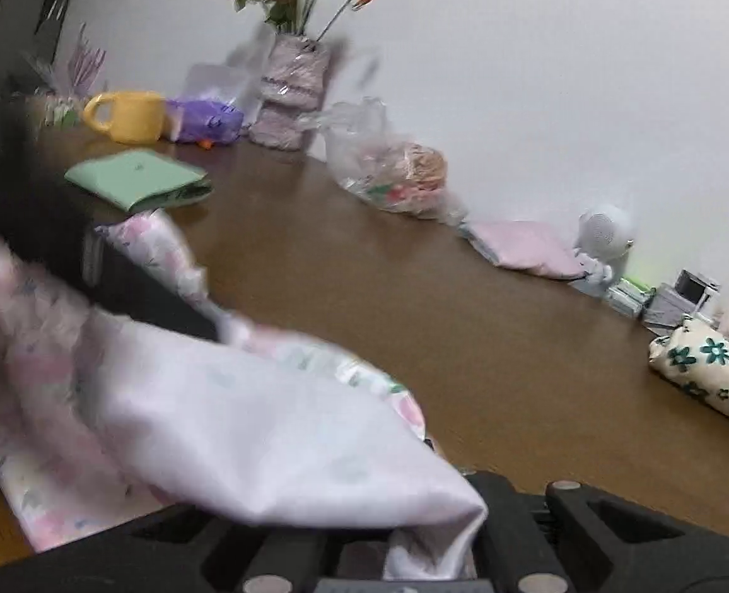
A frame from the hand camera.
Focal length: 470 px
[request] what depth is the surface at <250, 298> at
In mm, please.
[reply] About 312 millimetres from the camera.
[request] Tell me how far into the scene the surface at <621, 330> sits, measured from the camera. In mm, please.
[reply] 507 millimetres from the camera.
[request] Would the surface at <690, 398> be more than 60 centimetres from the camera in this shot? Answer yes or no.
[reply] No.
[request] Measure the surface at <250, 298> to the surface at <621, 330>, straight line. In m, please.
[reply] approx 0.432 metres
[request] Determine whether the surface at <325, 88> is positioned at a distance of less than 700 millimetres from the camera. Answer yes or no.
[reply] No.
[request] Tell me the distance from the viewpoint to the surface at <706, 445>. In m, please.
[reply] Estimated at 0.301 metres.
